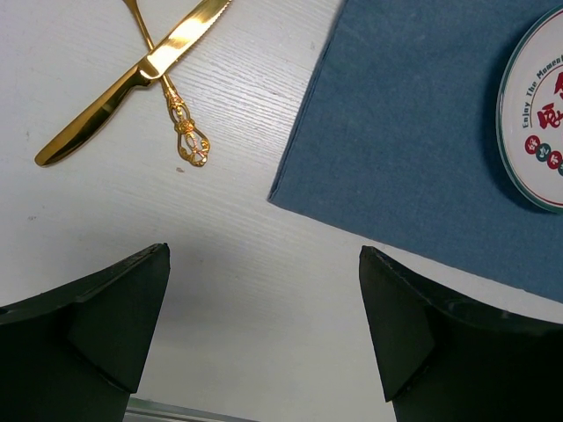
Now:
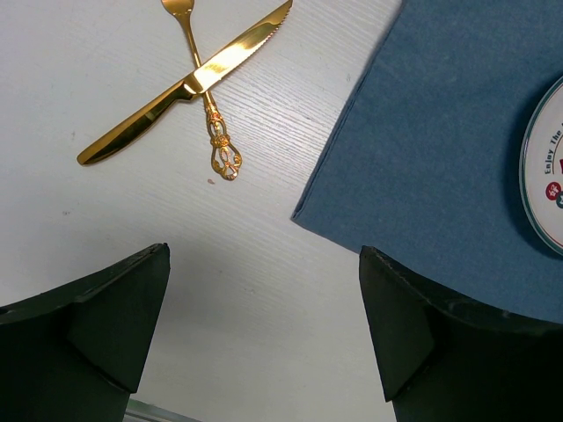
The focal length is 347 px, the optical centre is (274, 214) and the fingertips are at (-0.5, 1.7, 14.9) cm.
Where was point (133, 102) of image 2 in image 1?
[87, 95]
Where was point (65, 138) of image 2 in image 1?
[19, 140]
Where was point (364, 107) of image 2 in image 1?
[332, 76]
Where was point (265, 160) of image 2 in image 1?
[234, 142]
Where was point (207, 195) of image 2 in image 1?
[177, 184]
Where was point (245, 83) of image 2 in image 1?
[204, 63]
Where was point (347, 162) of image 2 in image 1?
[319, 135]
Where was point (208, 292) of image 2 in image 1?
[192, 283]
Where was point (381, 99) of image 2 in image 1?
[348, 66]
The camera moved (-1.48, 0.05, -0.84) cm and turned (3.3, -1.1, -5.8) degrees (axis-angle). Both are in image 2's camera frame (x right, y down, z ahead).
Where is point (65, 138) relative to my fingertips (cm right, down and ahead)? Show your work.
Same point in image 1: (19, 140)
Lens distortion: small
Corrected for the turn = (19, 140) rotated by (-3.3, 1.1, 5.8) degrees = (40, 137)
Shift in x = 40 − 65 = -25 px
Pixels from centre = 40 − 274 = -234 px
Depth = (focal length × move right − pixels from centre × move ahead) ÷ shift = (347 × (-1.48) − (-234) × (-0.84)) ÷ (-25) = (-513.56 − 196.56) ÷ (-25) = -710.12 ÷ (-25) = 28.4 cm
Right of the camera ≈ -17.4 cm
Down from the camera ≈ -6.3 cm
From the fingertips = (right, down, depth) − fingertips = (-17.4, -6.3, 28.4) − (-0.5, 1.7, 14.9) = (-16.9, -8.0, 13.5) cm
Would the fingertips close on that exact spot? no
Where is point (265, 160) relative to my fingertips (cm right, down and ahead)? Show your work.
Same point in image 1: (234, 142)
Lens distortion: small
Corrected for the turn = (234, 142) rotated by (-3.3, 1.1, 5.8) degrees = (247, 159)
Shift in x = 247 − 265 = -18 px
Pixels from centre = 247 − 274 = -27 px
Depth = (focal length × move right − pixels from centre × move ahead) ÷ shift = (347 × (-1.48) − (-27) × (-0.84)) ÷ (-18) = (-513.56 − 22.68) ÷ (-18) = -536.24 ÷ (-18) = 29.8 cm
Right of the camera = (x − centre x) × depth ÷ focal length = (265 − 274) × 29.8 ÷ 347 = -0.8 cm
Down from the camera = (y − centre y) × depth ÷ focal length = (160 − 214) × 29.8 ÷ 347 = -4.6 cm
From the fingertips = (right, down, depth) − fingertips = (-0.8, -4.6, 29.8) − (-0.5, 1.7, 14.9) = (-0.3, -6.3, 14.9) cm
Would the fingertips close on that exact spot? no
